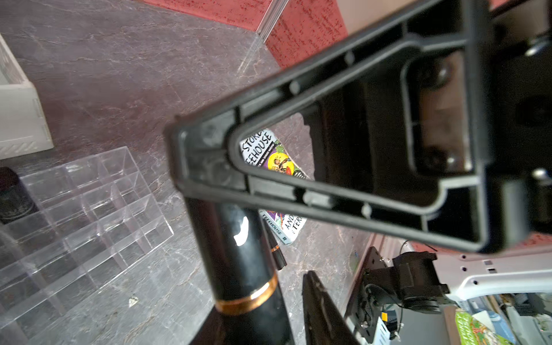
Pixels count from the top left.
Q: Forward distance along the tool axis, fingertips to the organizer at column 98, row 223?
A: Looks like 10.0 cm.
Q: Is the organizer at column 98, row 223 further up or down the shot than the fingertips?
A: In the shot, the organizer at column 98, row 223 appears further up.
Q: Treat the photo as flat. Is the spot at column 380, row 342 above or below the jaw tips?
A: The spot at column 380, row 342 appears below the jaw tips in the photo.
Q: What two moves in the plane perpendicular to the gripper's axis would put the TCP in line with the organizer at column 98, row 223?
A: Shift 18.8 cm left and 5.3 cm down.
